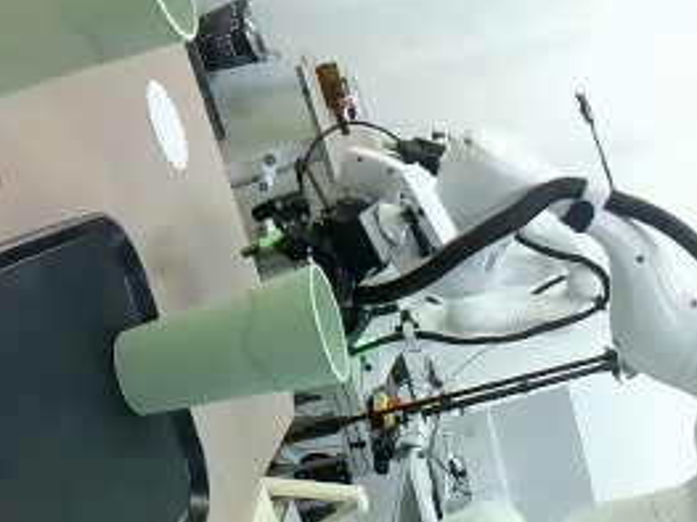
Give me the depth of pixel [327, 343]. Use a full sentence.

Measured from the camera, pixel [327, 343] is 65.8 centimetres away.

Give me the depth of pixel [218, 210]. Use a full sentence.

Measured from the camera, pixel [218, 210] is 107.3 centimetres away.

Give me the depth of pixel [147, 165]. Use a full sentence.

Measured from the camera, pixel [147, 165] is 87.3 centimetres away.

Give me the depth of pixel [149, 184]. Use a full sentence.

Measured from the camera, pixel [149, 184] is 86.8 centimetres away.

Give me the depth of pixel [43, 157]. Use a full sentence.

Measured from the camera, pixel [43, 157] is 66.2 centimetres away.

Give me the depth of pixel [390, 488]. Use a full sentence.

Measured from the camera, pixel [390, 488] is 260.2 centimetres away.

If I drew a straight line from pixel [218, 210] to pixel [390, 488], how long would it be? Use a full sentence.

A straight line from pixel [218, 210] to pixel [390, 488] would be 169.6 centimetres long.

